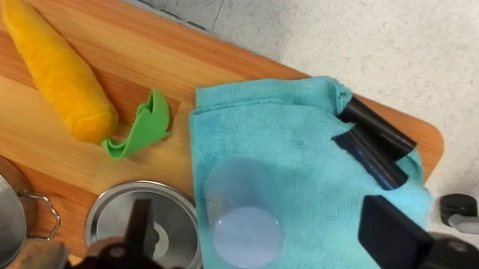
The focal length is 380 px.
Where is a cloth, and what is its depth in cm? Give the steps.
Position in the image: (319, 241)
Opposite edges: (194, 193), (423, 180)
Span in the image = sqrt((423 - 194)**2 + (193 - 180)**2) = 229 px
Actual span ~ 15.0 cm
Depth = focal length * actual span / span in the image = 380 * 15.0 / 229 = 24.9 cm
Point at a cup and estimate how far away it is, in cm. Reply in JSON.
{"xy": [249, 236], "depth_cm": 20.4}
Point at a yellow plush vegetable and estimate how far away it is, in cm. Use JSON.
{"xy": [60, 74], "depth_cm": 23.3}
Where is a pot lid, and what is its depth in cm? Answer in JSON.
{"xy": [120, 205], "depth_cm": 29.6}
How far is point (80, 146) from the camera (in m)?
0.285
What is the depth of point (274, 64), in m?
0.258
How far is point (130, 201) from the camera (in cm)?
29.4
